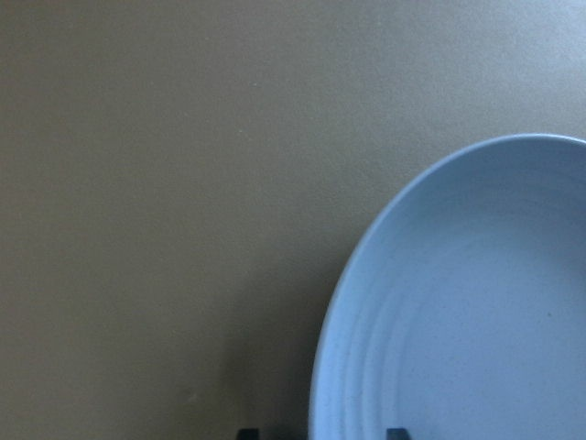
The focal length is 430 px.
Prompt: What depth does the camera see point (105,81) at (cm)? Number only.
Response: 16.8

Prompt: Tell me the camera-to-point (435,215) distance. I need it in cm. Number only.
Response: 18.3

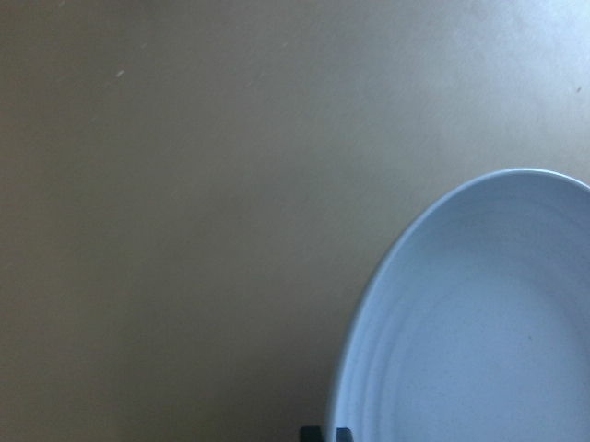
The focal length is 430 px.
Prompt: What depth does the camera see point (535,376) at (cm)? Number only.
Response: 20.4

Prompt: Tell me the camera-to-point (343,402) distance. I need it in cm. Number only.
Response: 16.4

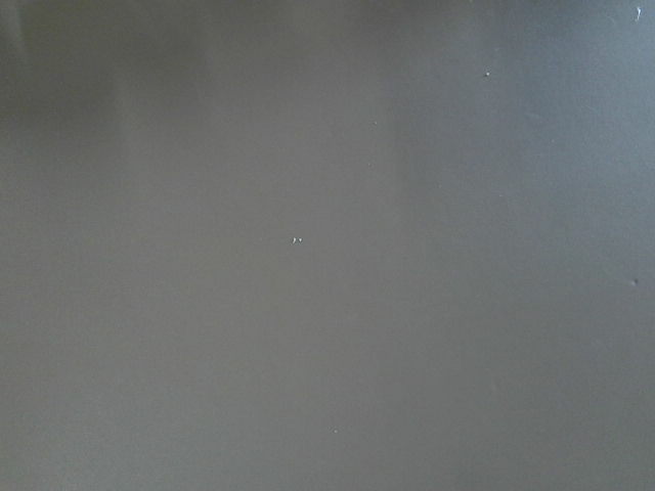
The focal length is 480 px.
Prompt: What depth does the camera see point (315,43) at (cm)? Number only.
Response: 32.0

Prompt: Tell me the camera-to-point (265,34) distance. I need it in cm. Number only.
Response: 31.8

